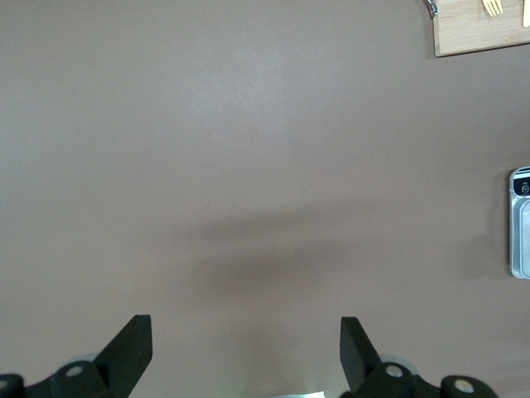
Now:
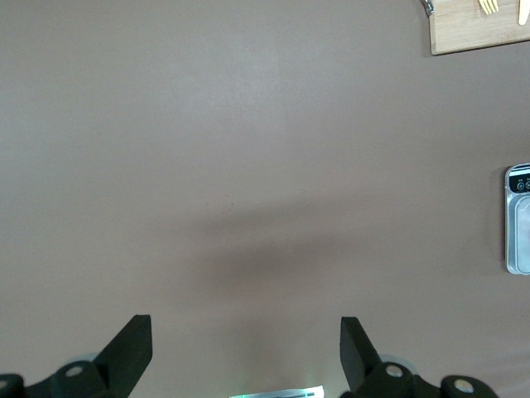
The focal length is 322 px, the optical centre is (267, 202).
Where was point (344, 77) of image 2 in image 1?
[348, 78]
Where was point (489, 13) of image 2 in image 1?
[493, 15]
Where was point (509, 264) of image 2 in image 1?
[514, 269]
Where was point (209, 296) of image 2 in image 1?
[209, 298]
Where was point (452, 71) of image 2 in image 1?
[456, 73]
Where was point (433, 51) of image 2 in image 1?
[437, 53]
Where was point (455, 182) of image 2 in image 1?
[458, 185]
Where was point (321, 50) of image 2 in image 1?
[324, 51]
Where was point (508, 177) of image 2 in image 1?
[513, 180]
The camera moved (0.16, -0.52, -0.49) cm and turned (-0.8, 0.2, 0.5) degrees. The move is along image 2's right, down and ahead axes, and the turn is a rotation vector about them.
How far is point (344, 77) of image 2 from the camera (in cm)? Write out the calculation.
Match in image 1: (348, 78)
Lens distortion: small
Corrected for the turn = (348, 78) rotated by (0.8, -0.2, -0.5) degrees = (346, 72)
Shift in y = 72 - 77 = -5 px, too small to triangulate
Depth: about 52.8 cm
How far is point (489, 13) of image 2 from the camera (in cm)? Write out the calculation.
Match in image 1: (493, 15)
Lens distortion: small
Corrected for the turn = (493, 15) rotated by (0.8, -0.2, -0.5) degrees = (492, 7)
Shift in y = 7 - 13 = -6 px, too small to triangulate
Depth: about 49.9 cm
